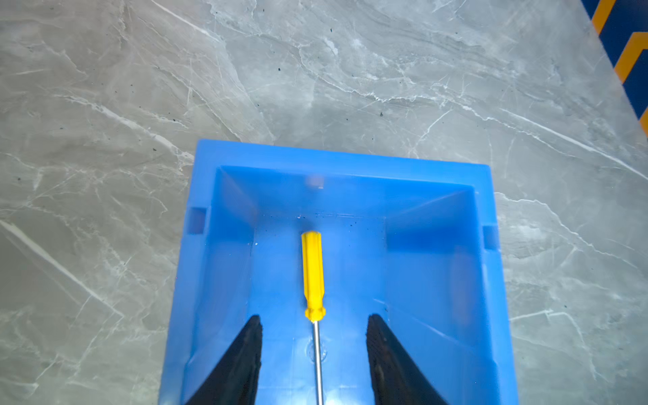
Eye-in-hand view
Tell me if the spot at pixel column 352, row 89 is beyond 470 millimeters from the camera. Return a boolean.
False

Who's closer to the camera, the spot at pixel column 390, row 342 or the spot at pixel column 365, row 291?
The spot at pixel column 390, row 342.

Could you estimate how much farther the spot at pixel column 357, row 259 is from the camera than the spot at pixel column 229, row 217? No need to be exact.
~82 millimeters.

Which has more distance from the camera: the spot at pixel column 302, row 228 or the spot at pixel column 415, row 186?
The spot at pixel column 302, row 228.

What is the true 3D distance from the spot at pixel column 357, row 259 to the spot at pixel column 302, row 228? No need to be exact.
~59 millimeters.

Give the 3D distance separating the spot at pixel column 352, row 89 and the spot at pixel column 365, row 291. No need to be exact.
~201 millimeters.

